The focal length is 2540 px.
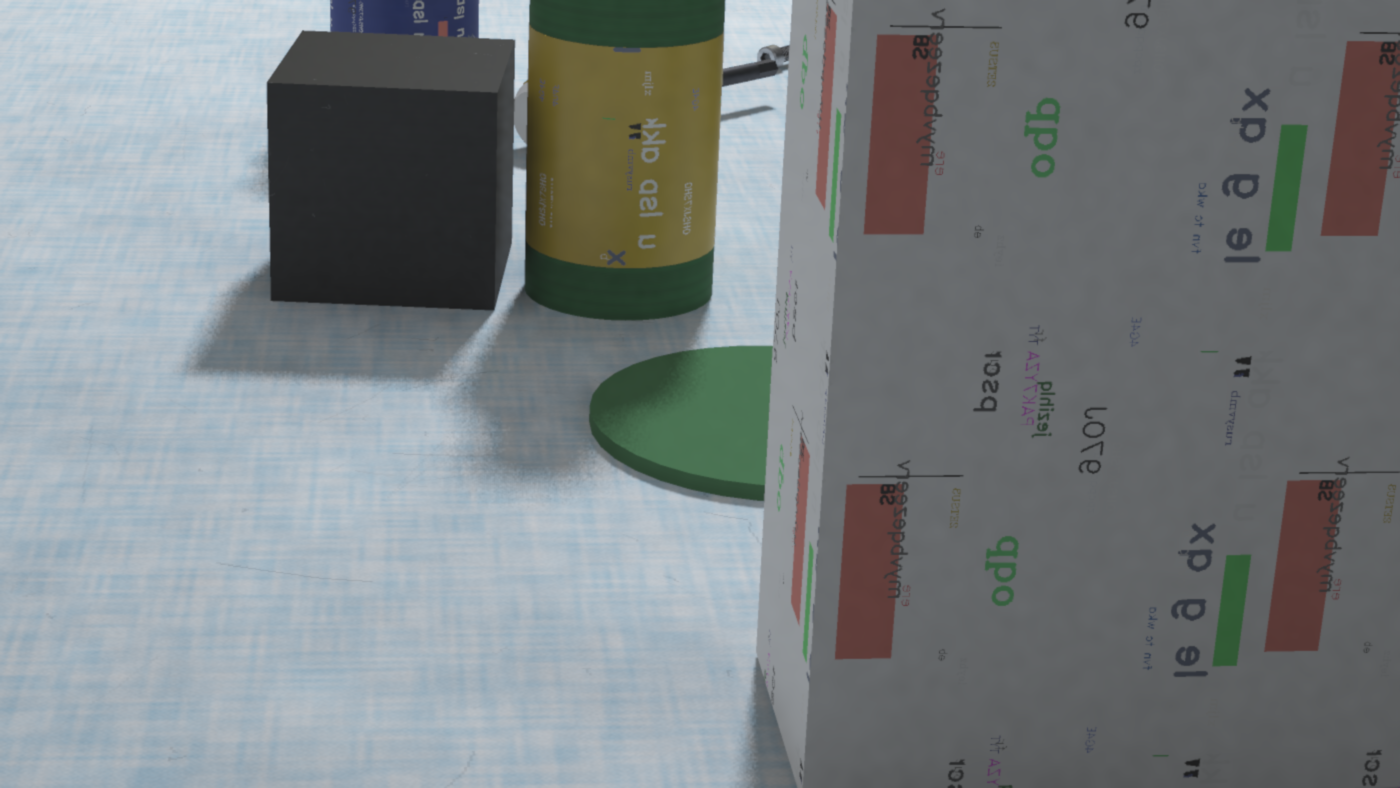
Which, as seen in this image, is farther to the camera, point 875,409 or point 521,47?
point 521,47

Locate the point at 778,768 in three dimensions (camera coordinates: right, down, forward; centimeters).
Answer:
(1.4, 6.8, 46.4)

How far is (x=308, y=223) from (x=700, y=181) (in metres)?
0.106

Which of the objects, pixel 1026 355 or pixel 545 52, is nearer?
pixel 1026 355

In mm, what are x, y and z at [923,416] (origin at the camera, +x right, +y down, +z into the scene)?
(38, 4, 428)

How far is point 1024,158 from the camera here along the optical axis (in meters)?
0.413

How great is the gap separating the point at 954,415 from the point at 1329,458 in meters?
0.067

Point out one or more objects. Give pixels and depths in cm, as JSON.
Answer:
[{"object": "cube", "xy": [391, 170], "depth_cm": 67.8}]

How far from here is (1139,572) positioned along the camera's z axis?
0.443 m

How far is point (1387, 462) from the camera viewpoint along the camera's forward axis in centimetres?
44.1

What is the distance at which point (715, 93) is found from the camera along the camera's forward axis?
0.683 m

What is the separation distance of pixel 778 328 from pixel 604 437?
133 mm

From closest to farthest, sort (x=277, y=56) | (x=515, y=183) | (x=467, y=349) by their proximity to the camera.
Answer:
(x=467, y=349) < (x=515, y=183) < (x=277, y=56)

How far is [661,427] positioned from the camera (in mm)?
607

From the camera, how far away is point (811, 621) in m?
0.441

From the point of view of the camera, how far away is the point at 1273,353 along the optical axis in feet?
1.414

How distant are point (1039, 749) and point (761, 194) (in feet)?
1.233

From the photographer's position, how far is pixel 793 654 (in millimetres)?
460
